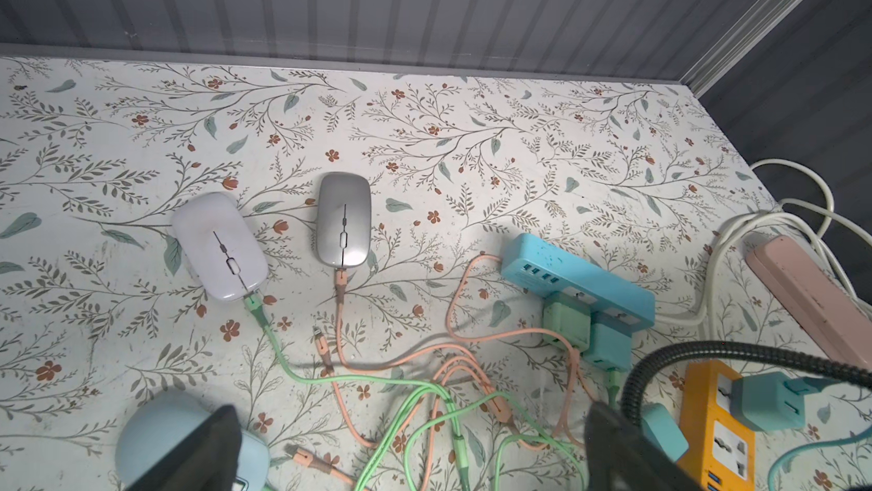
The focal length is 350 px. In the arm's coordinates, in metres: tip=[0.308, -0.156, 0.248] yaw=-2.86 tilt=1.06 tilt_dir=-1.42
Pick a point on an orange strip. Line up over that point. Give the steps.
Orange strip: at (704, 413)
Where the gripper would land: (348, 451)
Gap right in the image ≈ 0.337 m
Gap up in the image ≈ 0.028 m
Image right, in the arm's axes = (cos(yaw), sin(yaw)) = (cos(-2.86), sin(-2.86)) = (-0.961, -0.278)
Image up, in the arm's axes = (-sin(yaw), cos(yaw)) = (0.278, -0.961)
Move = gap right * image right + gap up * image up = 0.337 * (-0.961, -0.278) + 0.028 * (0.278, -0.961) = (-0.316, -0.121) m
New position = tip + move = (0.308, -0.156) + (-0.316, -0.121) = (-0.008, -0.277) m
Length of the move = sqrt((-0.316)^2 + (-0.121)^2) = 0.338 m
Lined up to begin with (within 0.02 m)? 0.338 >= 0.02, so no
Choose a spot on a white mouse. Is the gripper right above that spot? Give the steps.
White mouse: at (219, 246)
Where the gripper would land: (348, 451)
Gap right in the image ≈ -0.132 m
Gap up in the image ≈ 0.148 m
Image right, in the arm's axes = (cos(yaw), sin(yaw)) = (cos(-2.86), sin(-2.86)) = (-0.961, -0.278)
Image up, in the arm's axes = (-sin(yaw), cos(yaw)) = (0.278, -0.961)
Move = gap right * image right + gap up * image up = -0.132 * (-0.961, -0.278) + 0.148 * (0.278, -0.961) = (0.168, -0.106) m
New position = tip + move = (0.308, -0.156) + (0.168, -0.106) = (0.476, -0.262) m
Length of the move = sqrt(0.168^2 + (-0.106)^2) = 0.199 m
Lined up (within 0.02 m)? 0.199 >= 0.02, so no
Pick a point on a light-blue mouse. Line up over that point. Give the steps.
Light-blue mouse: at (149, 429)
Where the gripper would land: (348, 451)
Gap right in the image ≈ -0.143 m
Gap up in the image ≈ 0.011 m
Image right, in the arm's axes = (cos(yaw), sin(yaw)) = (cos(-2.86), sin(-2.86)) = (-0.961, -0.278)
Image up, in the arm's axes = (-sin(yaw), cos(yaw)) = (0.278, -0.961)
Move = gap right * image right + gap up * image up = -0.143 * (-0.961, -0.278) + 0.011 * (0.278, -0.961) = (0.140, 0.029) m
New position = tip + move = (0.308, -0.156) + (0.140, 0.029) = (0.448, -0.127) m
Length of the move = sqrt(0.140^2 + 0.029^2) = 0.143 m
Lined up to begin with (within 0.02 m)? 0.143 >= 0.02, so no
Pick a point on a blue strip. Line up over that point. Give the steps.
Blue strip: at (560, 266)
Where the gripper would land: (348, 451)
Gap right in the image ≈ 0.195 m
Gap up in the image ≈ 0.148 m
Image right, in the arm's axes = (cos(yaw), sin(yaw)) = (cos(-2.86), sin(-2.86)) = (-0.961, -0.278)
Image up, in the arm's axes = (-sin(yaw), cos(yaw)) = (0.278, -0.961)
Move = gap right * image right + gap up * image up = 0.195 * (-0.961, -0.278) + 0.148 * (0.278, -0.961) = (-0.146, -0.196) m
New position = tip + move = (0.308, -0.156) + (-0.146, -0.196) = (0.162, -0.352) m
Length of the move = sqrt((-0.146)^2 + (-0.196)^2) = 0.244 m
Lined up to begin with (within 0.02 m)? 0.244 >= 0.02, so no
